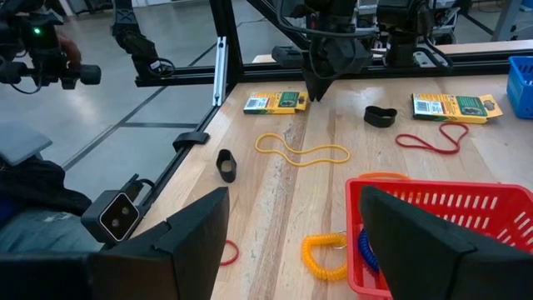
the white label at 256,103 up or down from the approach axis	down
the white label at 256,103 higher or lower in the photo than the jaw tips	higher
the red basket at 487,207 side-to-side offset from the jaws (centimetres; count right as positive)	+20
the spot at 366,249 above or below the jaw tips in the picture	below
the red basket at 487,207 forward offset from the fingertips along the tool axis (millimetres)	120
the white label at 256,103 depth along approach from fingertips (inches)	17
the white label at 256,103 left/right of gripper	left
